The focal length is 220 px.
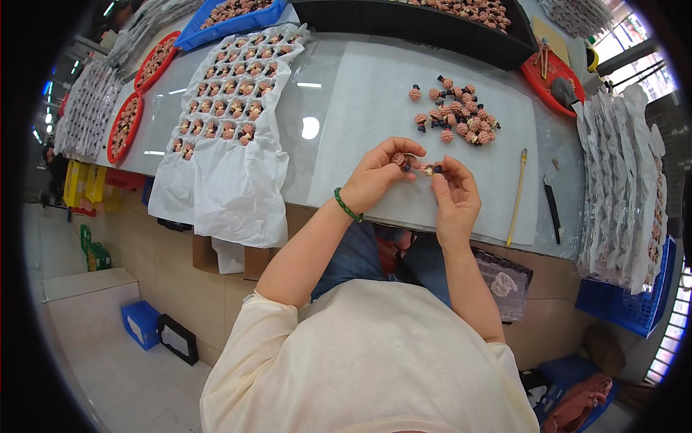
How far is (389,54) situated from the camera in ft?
1.106

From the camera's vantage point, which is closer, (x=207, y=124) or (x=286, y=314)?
(x=286, y=314)

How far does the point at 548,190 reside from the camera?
308mm

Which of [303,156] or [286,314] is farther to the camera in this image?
[303,156]

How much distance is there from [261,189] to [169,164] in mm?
249

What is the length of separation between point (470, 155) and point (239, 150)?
38.3 centimetres

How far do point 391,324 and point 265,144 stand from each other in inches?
12.76

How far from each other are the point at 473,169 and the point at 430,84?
0.169 m

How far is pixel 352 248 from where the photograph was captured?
508mm

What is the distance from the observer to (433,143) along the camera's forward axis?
329mm

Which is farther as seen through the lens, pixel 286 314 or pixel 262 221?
pixel 262 221

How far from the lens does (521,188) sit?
0.309m

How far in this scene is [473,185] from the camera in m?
0.260

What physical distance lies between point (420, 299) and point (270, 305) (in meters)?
0.218

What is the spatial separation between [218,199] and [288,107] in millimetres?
199

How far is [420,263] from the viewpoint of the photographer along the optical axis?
519 millimetres

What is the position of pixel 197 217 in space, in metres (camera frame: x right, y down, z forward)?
(-0.247, 0.003, 0.266)

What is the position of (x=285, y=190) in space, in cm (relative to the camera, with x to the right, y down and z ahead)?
(-12.3, -4.1, 34.2)

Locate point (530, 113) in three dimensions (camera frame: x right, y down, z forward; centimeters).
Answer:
(34.5, -20.9, 31.7)

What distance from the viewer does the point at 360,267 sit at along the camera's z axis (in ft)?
1.623

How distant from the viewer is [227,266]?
922 millimetres
